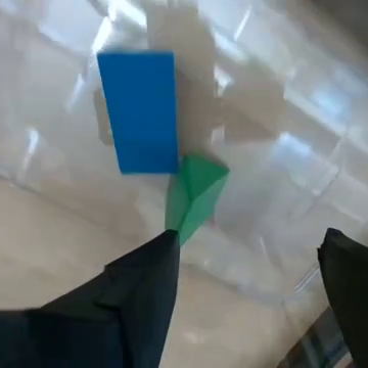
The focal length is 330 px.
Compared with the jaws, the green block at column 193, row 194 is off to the left.
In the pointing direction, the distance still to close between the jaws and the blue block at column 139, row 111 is 0.05 meters.
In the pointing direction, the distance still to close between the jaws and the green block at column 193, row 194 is 0.05 meters.
